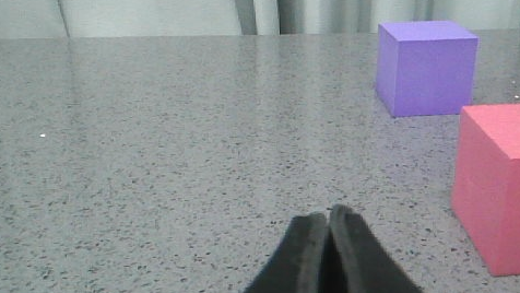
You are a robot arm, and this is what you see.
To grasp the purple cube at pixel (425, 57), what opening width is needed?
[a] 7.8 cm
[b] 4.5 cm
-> a
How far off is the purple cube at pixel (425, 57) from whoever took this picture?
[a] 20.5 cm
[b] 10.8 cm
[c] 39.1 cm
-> c
